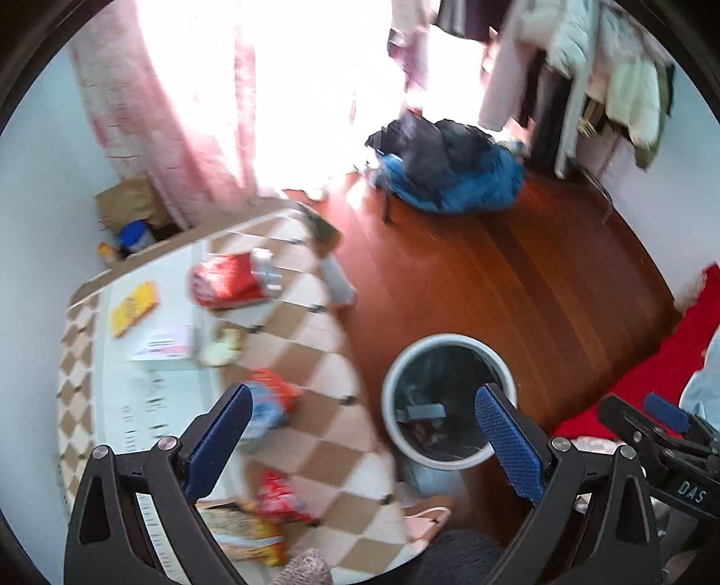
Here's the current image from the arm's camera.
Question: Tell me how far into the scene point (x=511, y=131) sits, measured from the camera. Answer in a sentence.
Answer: In this image, the depth of point (x=511, y=131) is roughly 110.5 centimeters.

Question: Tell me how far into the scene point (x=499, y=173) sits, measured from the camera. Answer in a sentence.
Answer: In this image, the depth of point (x=499, y=173) is roughly 88.2 centimeters.

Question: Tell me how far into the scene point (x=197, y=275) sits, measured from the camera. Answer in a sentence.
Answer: In this image, the depth of point (x=197, y=275) is roughly 31.8 centimeters.

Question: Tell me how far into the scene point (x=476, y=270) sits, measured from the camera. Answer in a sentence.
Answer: In this image, the depth of point (x=476, y=270) is roughly 92.8 centimeters.

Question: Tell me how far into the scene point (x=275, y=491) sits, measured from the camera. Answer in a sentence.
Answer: In this image, the depth of point (x=275, y=491) is roughly 24.3 centimeters.

